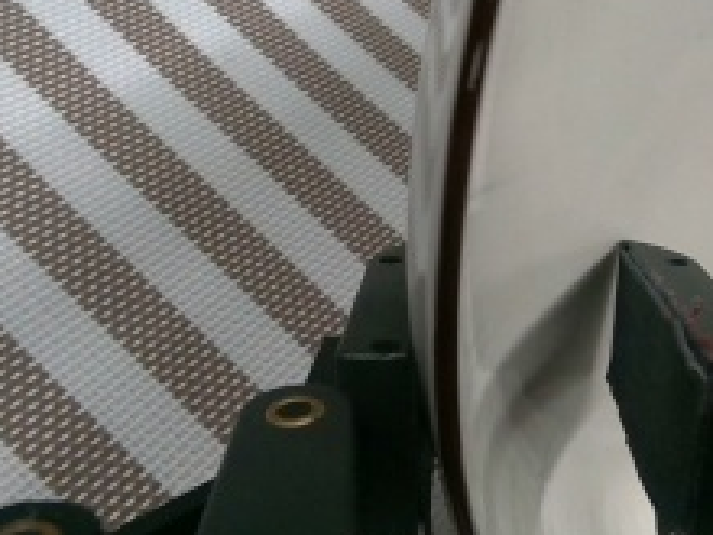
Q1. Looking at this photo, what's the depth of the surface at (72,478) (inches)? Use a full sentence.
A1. In camera coordinates, the surface at (72,478) has a depth of 4.6 inches.

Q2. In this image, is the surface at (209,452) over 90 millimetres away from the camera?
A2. Yes

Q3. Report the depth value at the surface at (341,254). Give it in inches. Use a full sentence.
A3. In camera coordinates, the surface at (341,254) has a depth of 5.8 inches.

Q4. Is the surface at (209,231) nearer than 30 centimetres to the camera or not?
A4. Yes

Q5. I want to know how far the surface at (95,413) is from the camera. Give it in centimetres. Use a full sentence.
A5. The distance between the lens and the surface at (95,413) is 12.3 centimetres.

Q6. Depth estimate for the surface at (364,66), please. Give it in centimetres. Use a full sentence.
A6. The surface at (364,66) is at a depth of 17.4 centimetres.

